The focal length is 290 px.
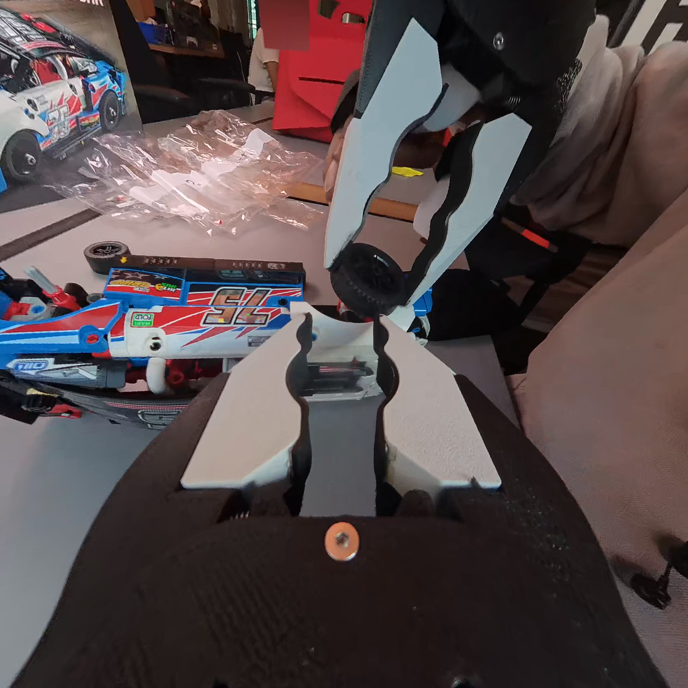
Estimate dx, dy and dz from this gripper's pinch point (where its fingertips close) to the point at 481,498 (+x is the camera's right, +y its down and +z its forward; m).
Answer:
(0.029, 0.047, -0.092)

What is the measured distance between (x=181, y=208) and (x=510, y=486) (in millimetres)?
539

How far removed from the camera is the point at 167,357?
0.15 meters

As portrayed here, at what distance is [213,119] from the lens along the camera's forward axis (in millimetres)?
555

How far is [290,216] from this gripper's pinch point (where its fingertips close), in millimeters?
430

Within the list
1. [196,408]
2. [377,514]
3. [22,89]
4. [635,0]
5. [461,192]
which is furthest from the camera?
[635,0]

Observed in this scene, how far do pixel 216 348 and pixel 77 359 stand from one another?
2.52 inches

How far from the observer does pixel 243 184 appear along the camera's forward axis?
49.9 cm

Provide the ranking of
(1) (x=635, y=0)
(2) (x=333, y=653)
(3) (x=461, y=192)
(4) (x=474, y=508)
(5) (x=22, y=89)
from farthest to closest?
(1) (x=635, y=0) > (5) (x=22, y=89) > (3) (x=461, y=192) > (4) (x=474, y=508) > (2) (x=333, y=653)

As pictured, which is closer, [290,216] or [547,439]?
[547,439]

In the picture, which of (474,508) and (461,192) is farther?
(461,192)

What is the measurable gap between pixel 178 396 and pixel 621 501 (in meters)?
0.26

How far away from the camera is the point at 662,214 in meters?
0.23

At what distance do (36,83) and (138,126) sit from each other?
145mm

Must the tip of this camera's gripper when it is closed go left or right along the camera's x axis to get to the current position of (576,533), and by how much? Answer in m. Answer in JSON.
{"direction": "right", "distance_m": 0.044}

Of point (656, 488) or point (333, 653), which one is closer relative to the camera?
point (333, 653)

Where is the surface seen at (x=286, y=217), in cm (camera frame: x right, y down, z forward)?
(-10.1, -22.2, 50.8)

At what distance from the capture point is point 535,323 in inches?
65.98

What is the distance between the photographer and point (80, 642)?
0.04 m

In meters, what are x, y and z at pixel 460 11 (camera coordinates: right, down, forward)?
(0.046, -0.130, 0.113)

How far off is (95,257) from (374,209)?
46.3cm

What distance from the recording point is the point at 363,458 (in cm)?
22.4

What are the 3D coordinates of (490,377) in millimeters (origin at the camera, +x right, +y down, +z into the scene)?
(154, 36, 303)

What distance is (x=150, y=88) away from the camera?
77.0cm

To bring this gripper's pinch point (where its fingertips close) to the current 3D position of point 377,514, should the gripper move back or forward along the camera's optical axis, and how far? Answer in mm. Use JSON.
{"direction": "forward", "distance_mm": 43}

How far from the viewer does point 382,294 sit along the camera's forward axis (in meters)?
0.15

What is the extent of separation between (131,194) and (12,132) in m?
0.14
